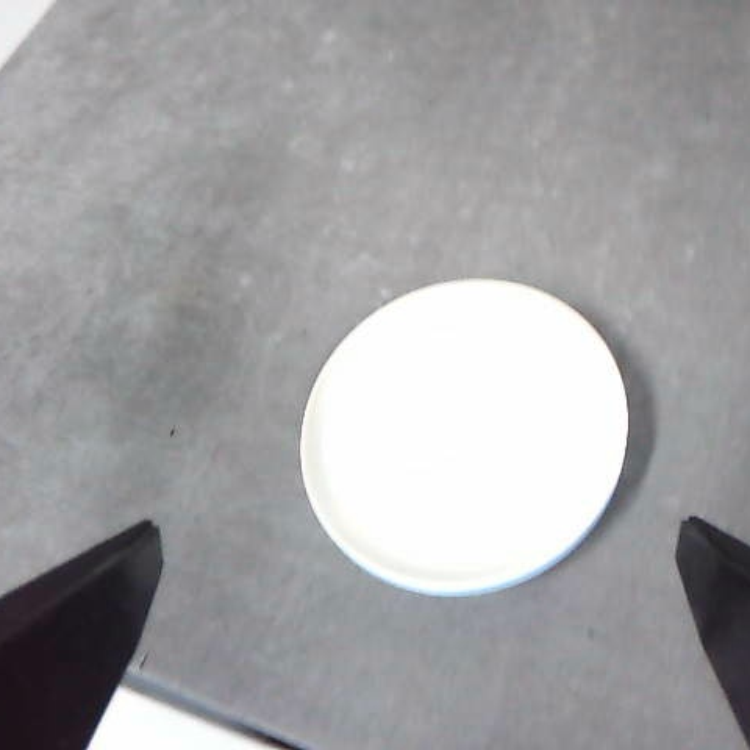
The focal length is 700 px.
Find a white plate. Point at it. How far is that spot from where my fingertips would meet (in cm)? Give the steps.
Where the fingertips would meet: pixel (424, 541), depth ≈ 12.3 cm
White plate: pixel (466, 417), depth ≈ 45.9 cm
Ahead = object depth − fingertip depth = 45.9 − 12.3 = 33.6 cm
Right of the fingertips ≈ 3.0 cm
Down from the fingertips ≈ 0.0 cm
Distance = √(ahead² + right² + down²) = √(33.6² + 3.0² + 0.0²) = 33.7 cm
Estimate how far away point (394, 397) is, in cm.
47.2
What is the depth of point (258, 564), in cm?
45.2
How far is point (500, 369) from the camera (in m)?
0.47
